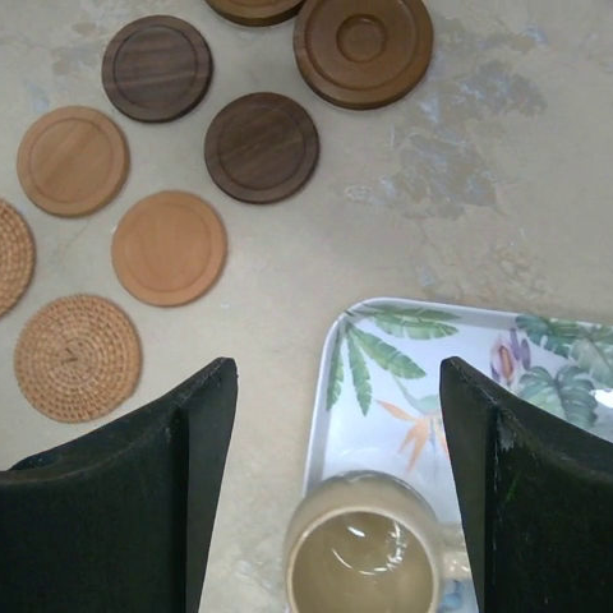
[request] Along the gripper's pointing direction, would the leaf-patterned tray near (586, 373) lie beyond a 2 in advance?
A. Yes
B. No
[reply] A
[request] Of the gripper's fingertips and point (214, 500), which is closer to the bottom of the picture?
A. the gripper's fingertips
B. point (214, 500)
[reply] B
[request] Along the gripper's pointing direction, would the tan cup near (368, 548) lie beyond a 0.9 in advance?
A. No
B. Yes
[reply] A
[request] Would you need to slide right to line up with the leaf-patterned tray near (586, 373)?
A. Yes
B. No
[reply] A
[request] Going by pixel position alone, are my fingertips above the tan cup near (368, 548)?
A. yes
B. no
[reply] A
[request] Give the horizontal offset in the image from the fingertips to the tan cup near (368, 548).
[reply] 2.0 cm right
